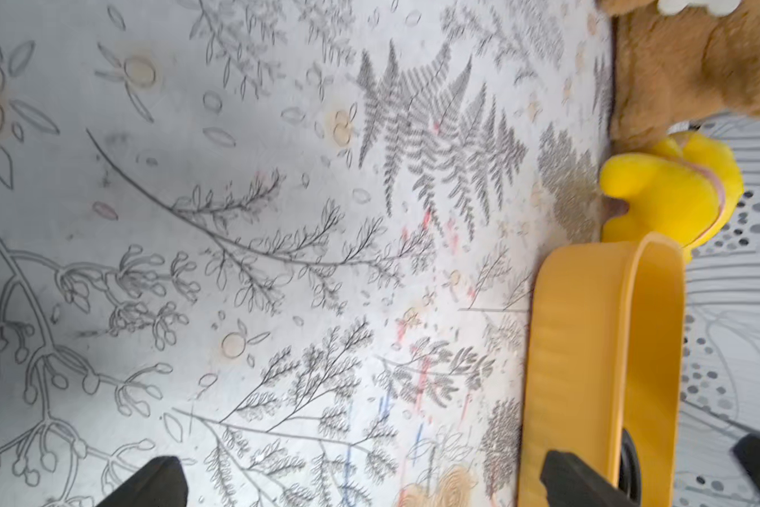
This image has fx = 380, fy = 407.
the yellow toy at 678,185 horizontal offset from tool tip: right: 27.2 centimeters
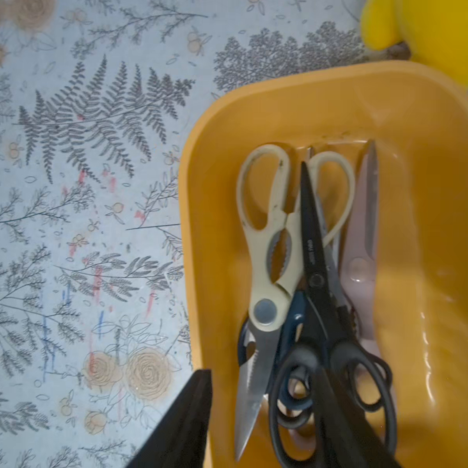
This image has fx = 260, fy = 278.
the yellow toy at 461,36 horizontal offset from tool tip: right: 10.4 centimeters
